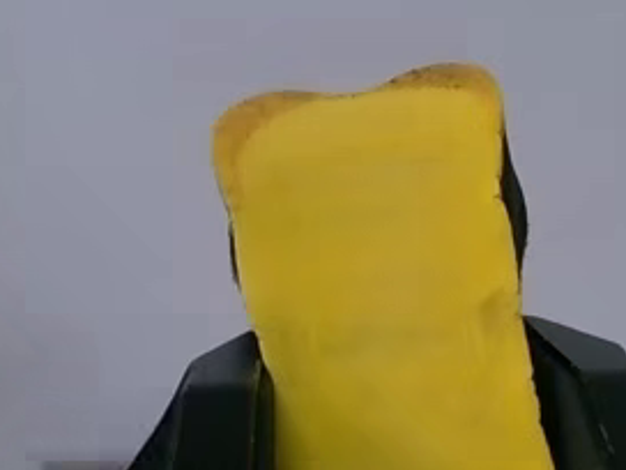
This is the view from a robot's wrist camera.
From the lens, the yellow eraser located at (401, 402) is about 7.6 cm away.
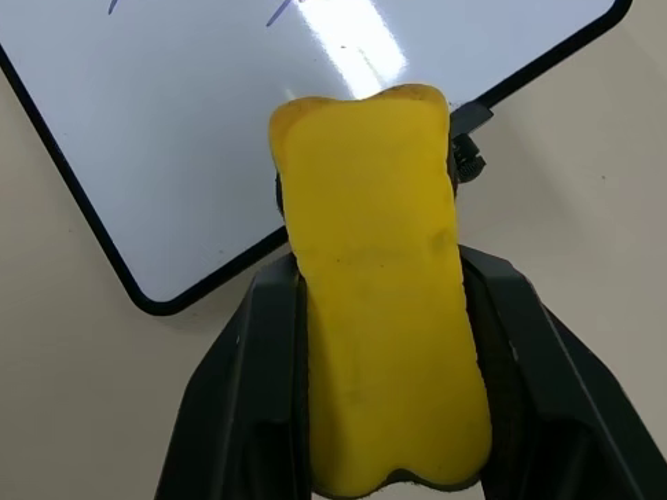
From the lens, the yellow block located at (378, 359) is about 7.5 cm away.
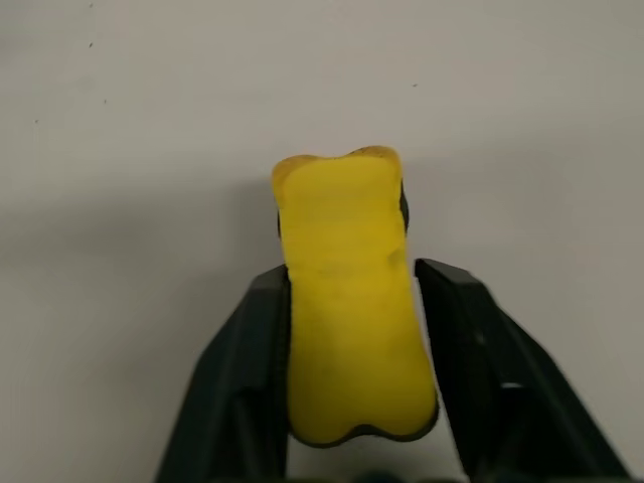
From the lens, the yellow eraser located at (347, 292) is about 8.5 cm away.
